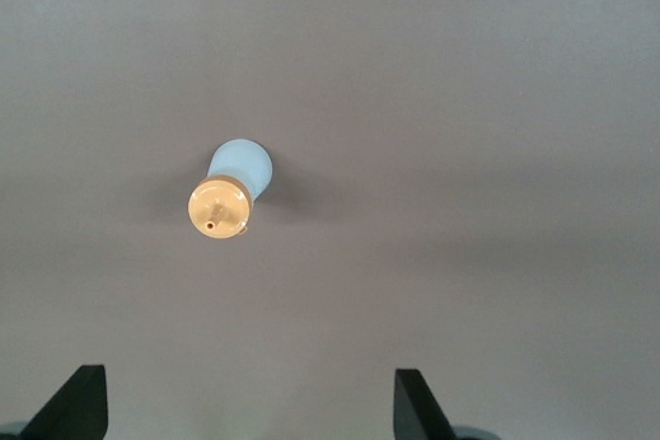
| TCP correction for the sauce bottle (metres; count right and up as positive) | (-0.04, +0.04) |
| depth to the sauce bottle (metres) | 0.42 |
